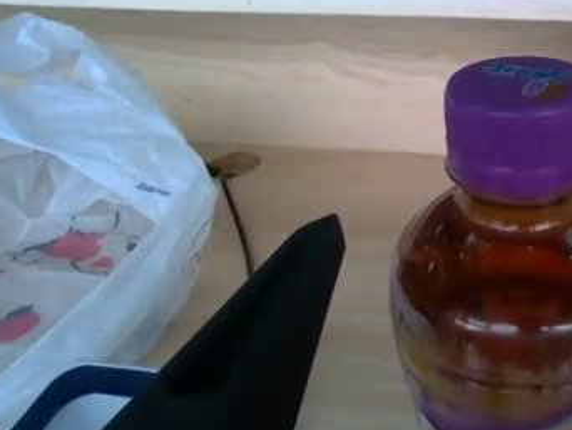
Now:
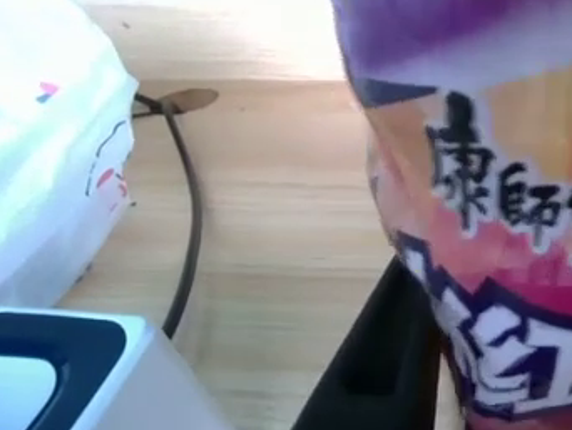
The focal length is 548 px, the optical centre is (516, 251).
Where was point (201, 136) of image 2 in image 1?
[250, 202]
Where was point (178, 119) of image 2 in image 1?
[230, 182]
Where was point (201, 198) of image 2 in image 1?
[253, 260]
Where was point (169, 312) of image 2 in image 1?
hidden
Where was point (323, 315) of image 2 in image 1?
[346, 364]
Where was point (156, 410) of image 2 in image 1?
out of view
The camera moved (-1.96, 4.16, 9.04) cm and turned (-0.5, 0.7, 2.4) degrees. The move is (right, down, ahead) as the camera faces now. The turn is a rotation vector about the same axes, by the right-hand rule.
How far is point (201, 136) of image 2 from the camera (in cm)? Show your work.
Match in image 1: (250, 202)
Lens distortion: small
Corrected for the turn = (250, 202) rotated by (0.5, -0.7, -2.4) degrees = (240, 208)
Disparity in y = 208 − 136 = 72 px
Pixels from centre = 208 − 251 = -43 px
Depth = (focal length × move down − pixels from centre × move ahead) ÷ disparity = (548 × 4.16 − (-43) × 9.04) ÷ 72 = (2279.68 − (-388.72)) ÷ 72 = 2668.4 ÷ 72 = 37.1 cm
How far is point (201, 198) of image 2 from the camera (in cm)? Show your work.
Match in image 1: (253, 260)
Lens distortion: small
Corrected for the turn = (253, 260) rotated by (0.5, -0.7, -2.4) degrees = (245, 266)
Disparity in y = 266 − 198 = 68 px
Pixels from centre = 266 − 251 = 15 px
Depth = (focal length × move down − pixels from centre × move ahead) ÷ disparity = (548 × 4.16 − 15 × 9.04) ÷ 68 = (2279.68 − 135.6) ÷ 68 = 2144.08 ÷ 68 = 31.5 cm
